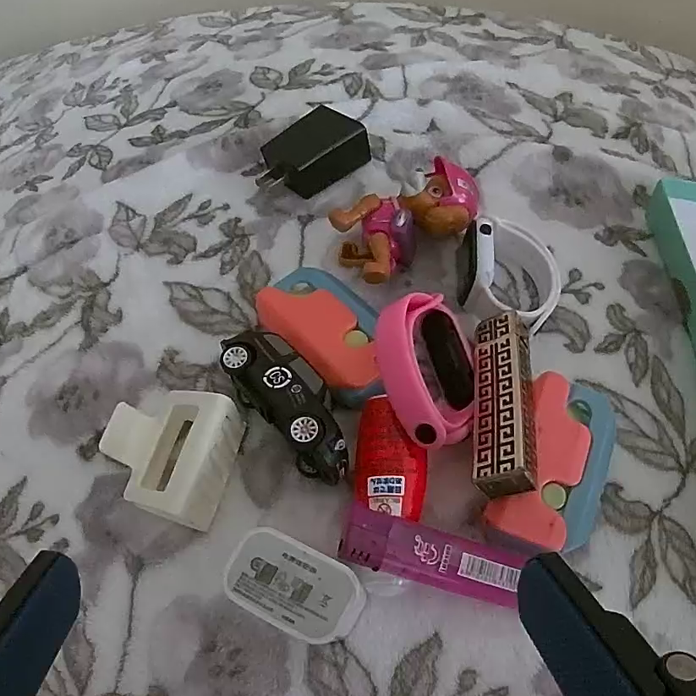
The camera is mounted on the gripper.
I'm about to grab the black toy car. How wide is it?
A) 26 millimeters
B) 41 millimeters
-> A) 26 millimeters
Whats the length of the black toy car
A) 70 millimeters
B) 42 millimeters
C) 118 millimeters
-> A) 70 millimeters
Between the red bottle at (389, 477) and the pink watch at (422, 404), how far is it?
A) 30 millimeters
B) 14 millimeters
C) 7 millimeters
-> A) 30 millimeters
